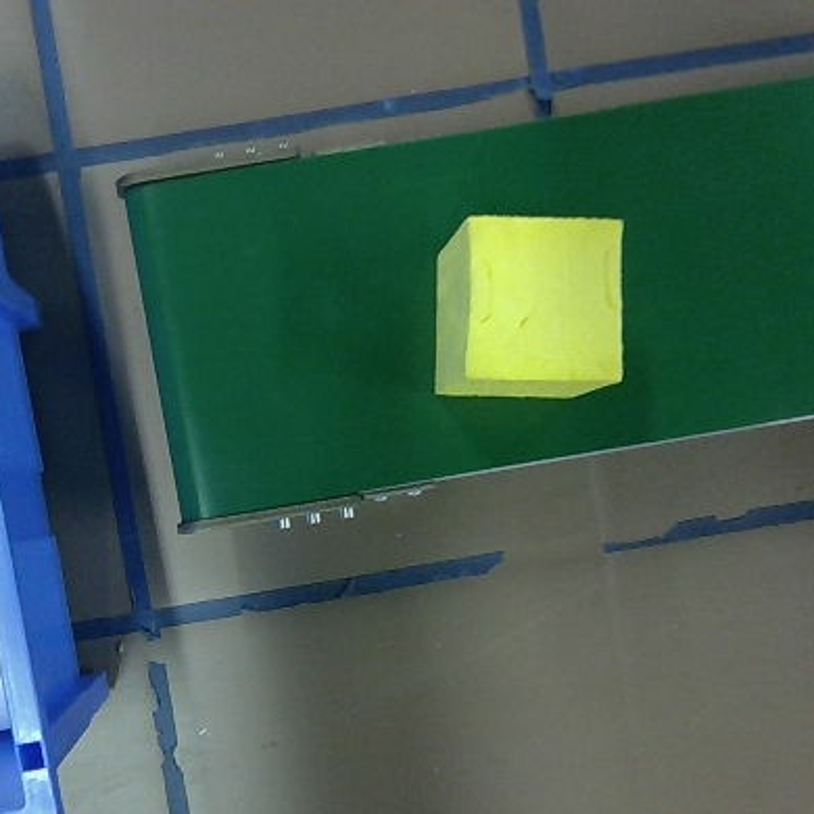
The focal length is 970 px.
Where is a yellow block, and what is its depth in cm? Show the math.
Position in the image: (527, 286)
Edge pixels: (437, 305), (620, 308)
Apparent span = sqrt((620 - 437)^2 + (308 - 305)^2) = 183 px
Actual span: about 7.5 cm
Depth = focal length * actual span / apparent span = 970 * 7.5 / 183 = 39.8 cm
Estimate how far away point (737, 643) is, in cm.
49.3
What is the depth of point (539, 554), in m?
0.493
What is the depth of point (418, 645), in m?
0.494
